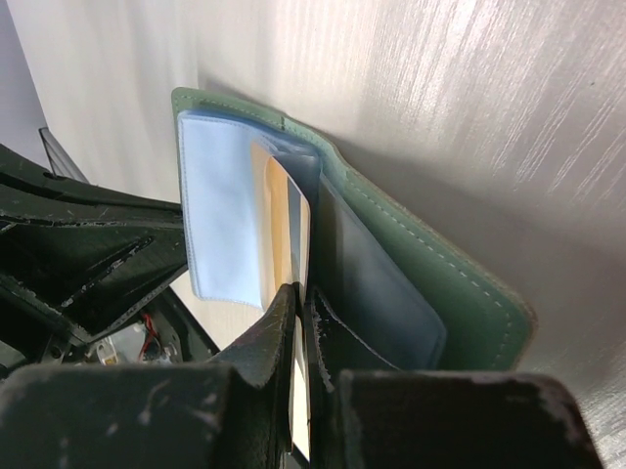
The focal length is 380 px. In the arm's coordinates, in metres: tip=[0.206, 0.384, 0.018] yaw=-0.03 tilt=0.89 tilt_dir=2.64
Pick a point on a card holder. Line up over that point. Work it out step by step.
Card holder: pixel (485, 318)
Going straight down, the gripper lands at: (321, 279)
Gap right in the picture ≈ 0.065 m
Gap up in the picture ≈ 0.025 m (measured parallel to the ground, though from here the point appears below the landing spot)
Picture right, in the arm's axes = (cos(yaw), sin(yaw)) = (cos(-0.03), sin(-0.03)) = (1.000, -0.030)
Picture up, in the arm's axes = (-sin(yaw), cos(yaw)) = (0.030, 1.000)
Move = gap right * picture right + gap up * picture up = 0.065 * (1.000, -0.030) + 0.025 * (0.030, 1.000) = (0.066, 0.023) m
Goal = tip + move = (0.206, 0.384) + (0.066, 0.023) = (0.272, 0.407) m
Distance to move = sqrt(0.066^2 + 0.023^2) = 0.070 m
Lined up before the move (within 0.02 m)? 0.070 >= 0.02, so no
